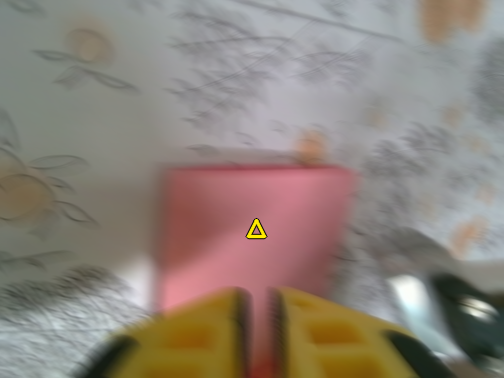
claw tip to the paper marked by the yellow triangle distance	3.8 cm
